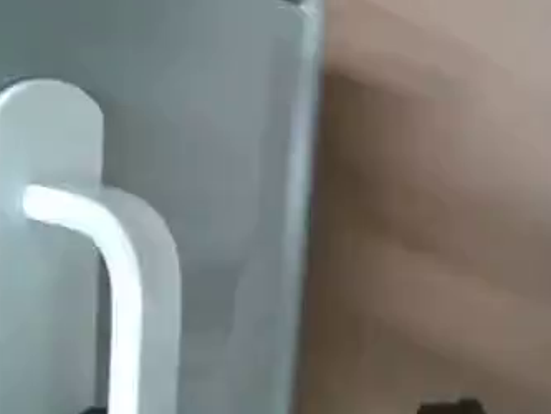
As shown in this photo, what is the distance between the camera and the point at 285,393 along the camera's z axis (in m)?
0.407

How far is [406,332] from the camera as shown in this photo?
366 millimetres

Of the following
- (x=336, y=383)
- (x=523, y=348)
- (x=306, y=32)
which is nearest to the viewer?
(x=523, y=348)

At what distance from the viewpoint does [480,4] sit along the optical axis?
326 mm

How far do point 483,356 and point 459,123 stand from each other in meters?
0.129

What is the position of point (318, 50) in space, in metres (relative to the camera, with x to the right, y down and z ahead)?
(0.025, -0.090, 0.370)

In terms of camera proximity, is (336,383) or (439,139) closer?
(439,139)

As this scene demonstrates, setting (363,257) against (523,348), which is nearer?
(523,348)

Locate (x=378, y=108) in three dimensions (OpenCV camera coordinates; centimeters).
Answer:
(5.9, -5.6, 36.1)

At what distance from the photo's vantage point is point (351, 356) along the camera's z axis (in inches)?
15.25

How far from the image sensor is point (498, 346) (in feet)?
1.112

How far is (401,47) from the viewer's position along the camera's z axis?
35.1 cm

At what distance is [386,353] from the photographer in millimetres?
375

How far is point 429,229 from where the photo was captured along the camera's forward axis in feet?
1.158

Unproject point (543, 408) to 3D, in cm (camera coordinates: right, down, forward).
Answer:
(14.3, 10.7, 32.9)

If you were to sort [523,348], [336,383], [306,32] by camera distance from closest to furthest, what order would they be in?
1. [523,348]
2. [306,32]
3. [336,383]

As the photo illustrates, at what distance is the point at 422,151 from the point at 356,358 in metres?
0.132

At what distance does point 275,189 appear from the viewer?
363 millimetres

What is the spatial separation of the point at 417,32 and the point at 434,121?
4.9 centimetres

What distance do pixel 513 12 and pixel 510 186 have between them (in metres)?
0.089

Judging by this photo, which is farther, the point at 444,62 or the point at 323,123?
the point at 323,123

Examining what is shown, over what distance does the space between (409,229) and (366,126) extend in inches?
2.51

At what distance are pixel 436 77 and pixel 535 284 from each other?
0.401ft
